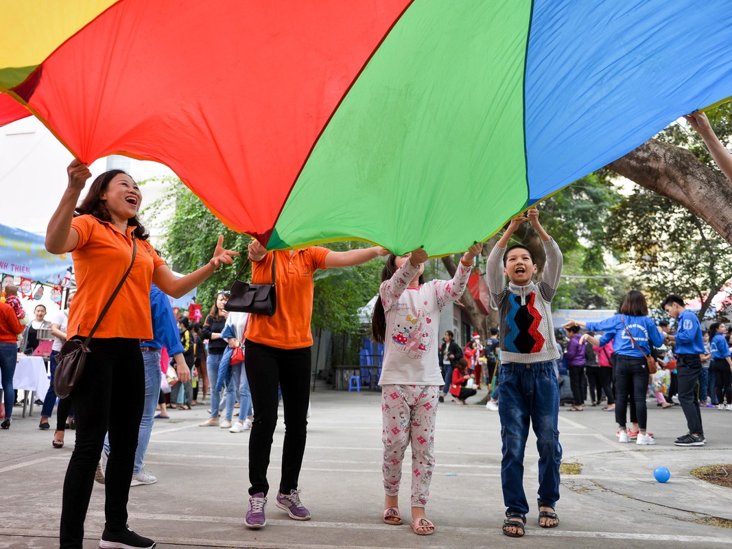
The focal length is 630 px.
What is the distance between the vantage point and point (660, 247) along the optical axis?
1751 centimetres

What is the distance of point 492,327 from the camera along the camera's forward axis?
60.0 feet

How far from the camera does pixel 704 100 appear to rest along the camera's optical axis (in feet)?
11.1

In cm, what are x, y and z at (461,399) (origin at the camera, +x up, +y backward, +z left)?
(-341, -1731, -261)

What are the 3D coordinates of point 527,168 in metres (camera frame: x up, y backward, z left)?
(0.66, -3.95, -1.01)

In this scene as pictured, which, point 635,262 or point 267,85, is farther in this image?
point 635,262

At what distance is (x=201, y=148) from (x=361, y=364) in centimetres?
2280

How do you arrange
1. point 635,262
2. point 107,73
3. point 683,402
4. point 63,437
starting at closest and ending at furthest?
point 107,73 < point 63,437 < point 683,402 < point 635,262

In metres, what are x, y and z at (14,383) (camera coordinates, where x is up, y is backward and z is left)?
(-1.76, -10.06, 5.67)

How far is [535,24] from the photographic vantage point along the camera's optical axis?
3.44 m

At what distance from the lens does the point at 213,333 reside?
1016cm

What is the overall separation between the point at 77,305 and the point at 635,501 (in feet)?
14.7

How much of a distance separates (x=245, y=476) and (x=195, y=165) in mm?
3331

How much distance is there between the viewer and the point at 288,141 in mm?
3689

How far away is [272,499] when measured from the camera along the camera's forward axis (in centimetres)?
498

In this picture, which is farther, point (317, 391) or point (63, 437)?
point (317, 391)

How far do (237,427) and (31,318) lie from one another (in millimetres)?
4878

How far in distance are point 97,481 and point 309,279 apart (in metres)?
2.52

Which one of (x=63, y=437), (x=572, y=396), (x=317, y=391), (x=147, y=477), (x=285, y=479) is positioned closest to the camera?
(x=285, y=479)

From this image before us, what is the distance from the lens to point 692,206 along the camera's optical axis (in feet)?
20.9

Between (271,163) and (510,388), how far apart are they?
2.29 m

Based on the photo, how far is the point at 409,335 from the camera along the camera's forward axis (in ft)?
14.4

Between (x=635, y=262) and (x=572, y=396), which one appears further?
(x=635, y=262)
